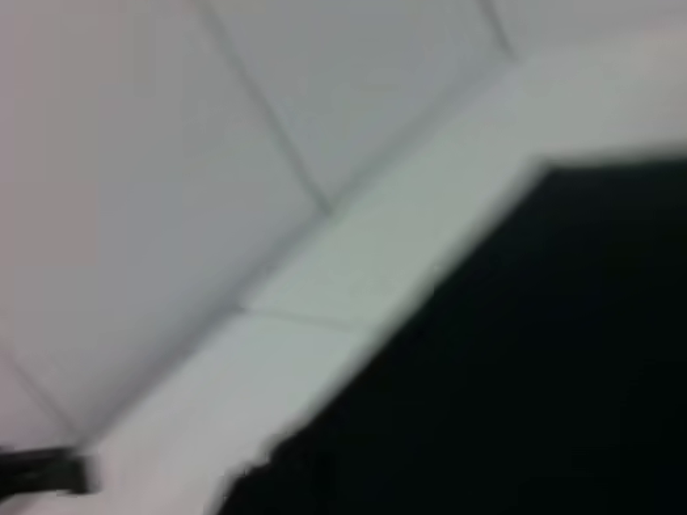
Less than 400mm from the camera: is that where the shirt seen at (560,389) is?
no
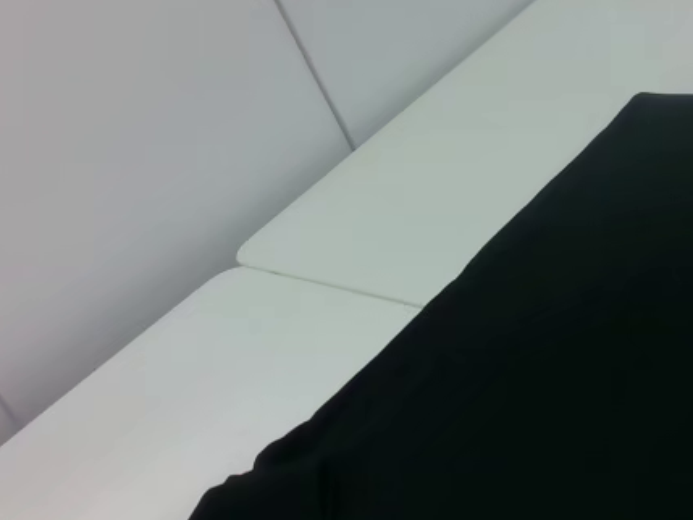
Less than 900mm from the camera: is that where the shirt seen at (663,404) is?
yes
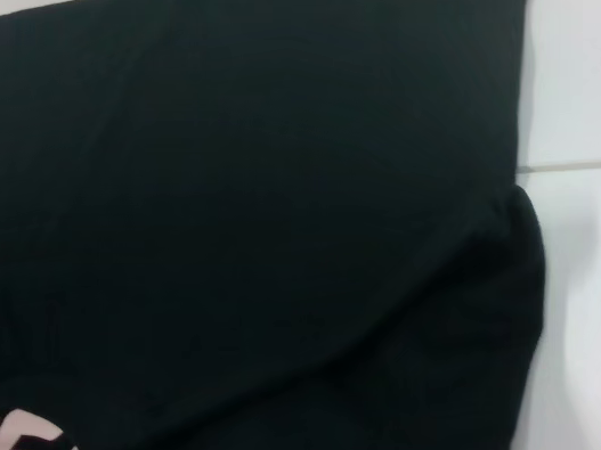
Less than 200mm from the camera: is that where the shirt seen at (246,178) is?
no
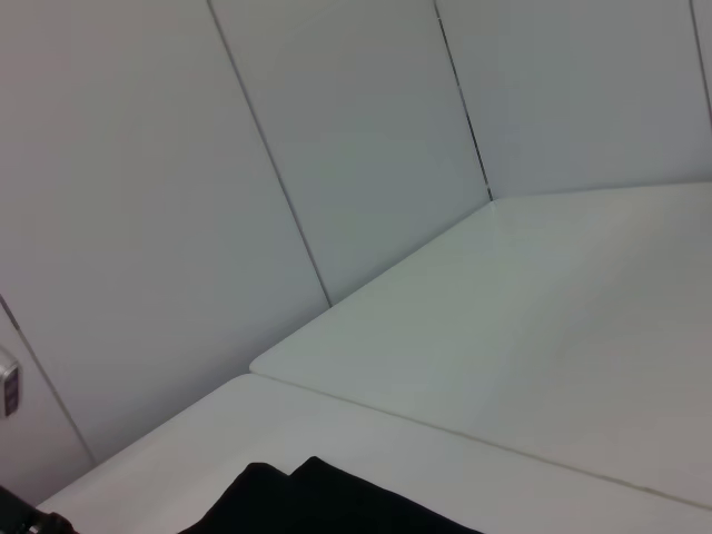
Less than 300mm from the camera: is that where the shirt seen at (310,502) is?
no
